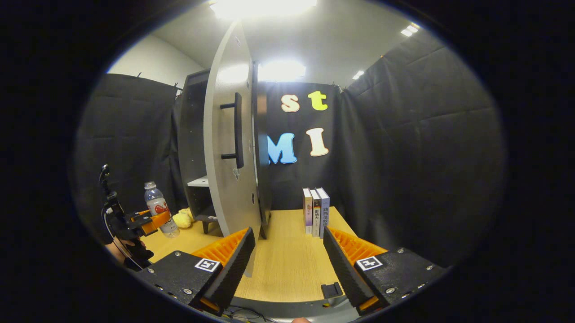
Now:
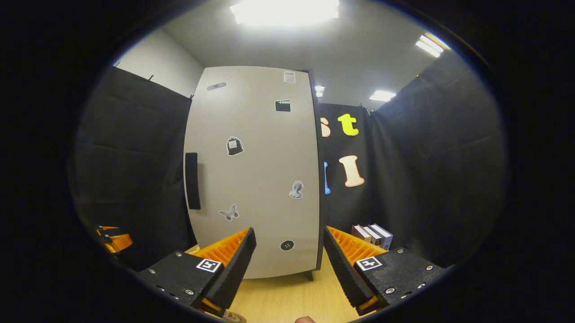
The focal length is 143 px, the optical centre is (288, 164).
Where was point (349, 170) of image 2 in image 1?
[315, 141]
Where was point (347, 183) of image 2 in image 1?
[313, 152]
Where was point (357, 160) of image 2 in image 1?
[323, 132]
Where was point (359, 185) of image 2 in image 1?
[323, 155]
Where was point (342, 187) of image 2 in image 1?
[307, 156]
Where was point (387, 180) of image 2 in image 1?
[351, 152]
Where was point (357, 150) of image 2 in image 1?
[324, 123]
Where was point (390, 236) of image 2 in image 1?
[327, 197]
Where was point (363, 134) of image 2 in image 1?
[332, 109]
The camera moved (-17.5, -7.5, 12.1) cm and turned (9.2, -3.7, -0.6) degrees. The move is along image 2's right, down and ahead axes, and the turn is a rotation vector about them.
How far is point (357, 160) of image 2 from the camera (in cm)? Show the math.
In image 1: (323, 132)
Lens distortion: too large to triangulate
Depth ≈ 105.1 cm
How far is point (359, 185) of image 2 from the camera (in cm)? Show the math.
In image 1: (323, 155)
Lens distortion: too large to triangulate
Depth ≈ 99.0 cm
